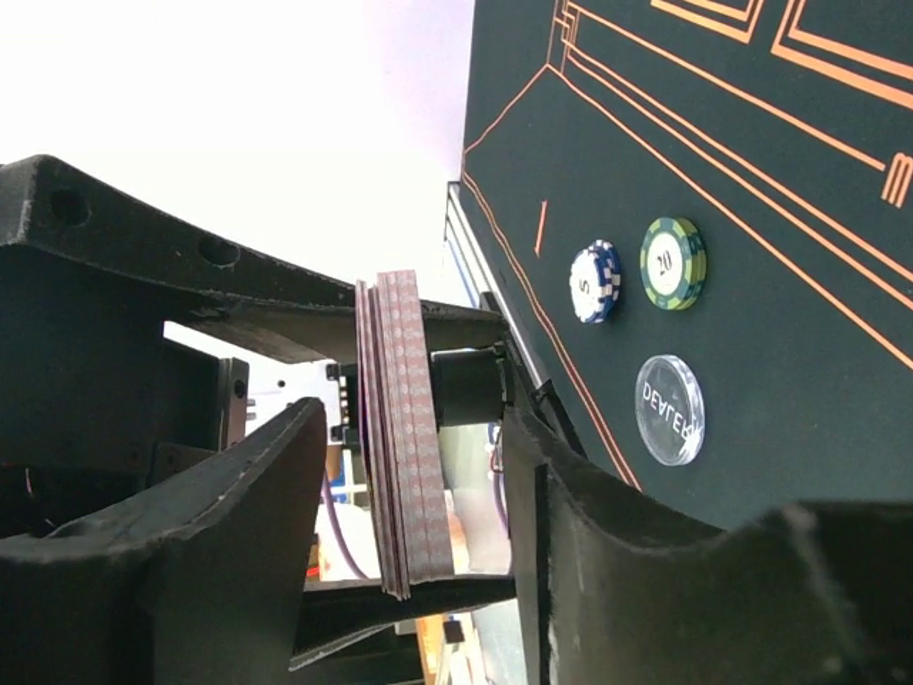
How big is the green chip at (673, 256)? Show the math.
Real size: about 3.9 cm
Edge pixels: (673, 217), (673, 310)
Size in the image = 310 - 217 = 93 px
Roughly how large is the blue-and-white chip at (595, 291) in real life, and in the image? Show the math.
Real size: about 4.5 cm
Edge pixels: (595, 240), (595, 323)
Size in the image = 323 - 240 = 83 px
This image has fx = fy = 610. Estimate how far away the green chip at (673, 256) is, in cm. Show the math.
Distance from the camera = focal length * real size / size in the image = 610 * 3.9 / 93 = 25.6 cm
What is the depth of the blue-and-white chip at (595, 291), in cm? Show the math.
Distance from the camera = focal length * real size / size in the image = 610 * 4.5 / 83 = 33.1 cm
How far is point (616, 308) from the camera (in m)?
0.329
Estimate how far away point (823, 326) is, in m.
0.191
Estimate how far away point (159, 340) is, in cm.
15.8
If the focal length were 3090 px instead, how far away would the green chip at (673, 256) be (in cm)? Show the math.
Distance from the camera = focal length * real size / size in the image = 3090 * 3.9 / 93 = 129.6 cm
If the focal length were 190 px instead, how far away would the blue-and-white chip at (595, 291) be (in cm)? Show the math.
Distance from the camera = focal length * real size / size in the image = 190 * 4.5 / 83 = 10.3 cm
